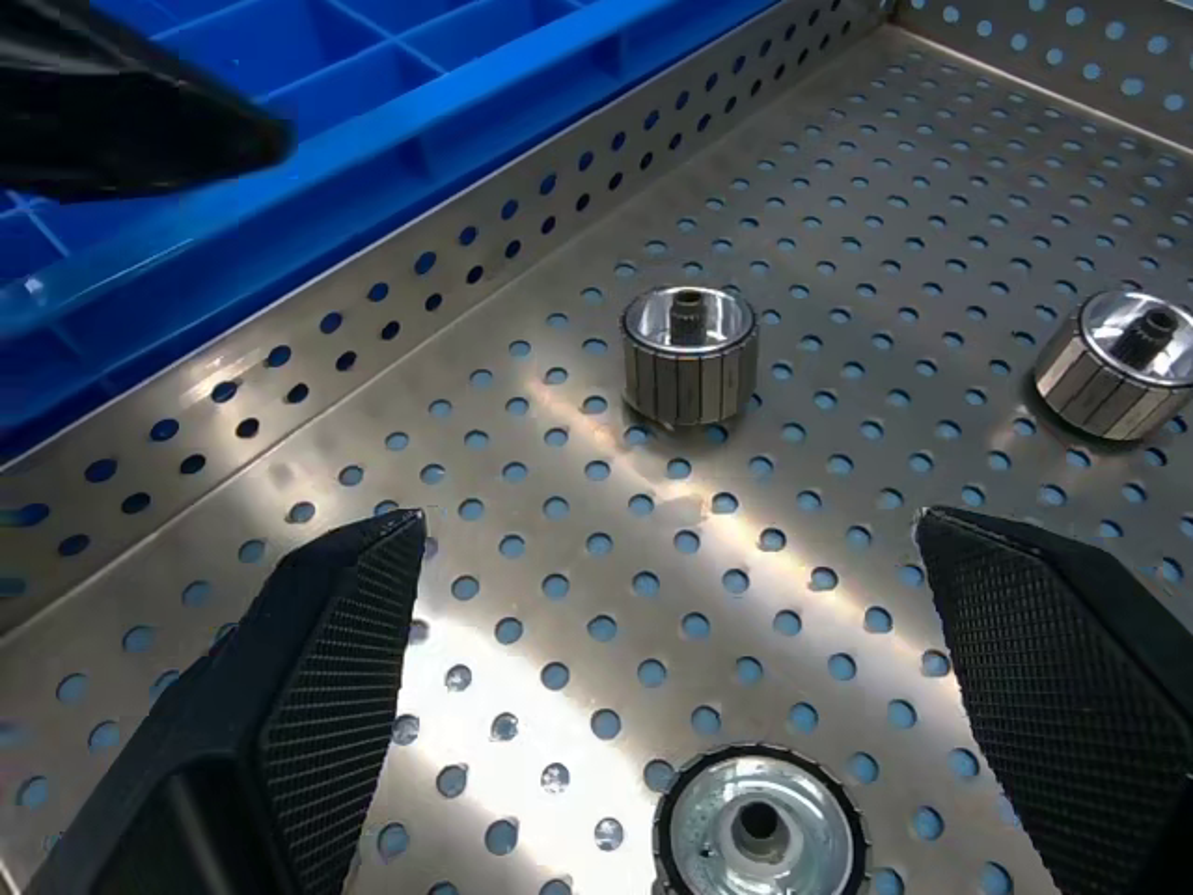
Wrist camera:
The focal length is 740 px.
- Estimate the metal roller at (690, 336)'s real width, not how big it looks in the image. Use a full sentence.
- The real-world width of the metal roller at (690, 336) is close to 3.6 centimetres.
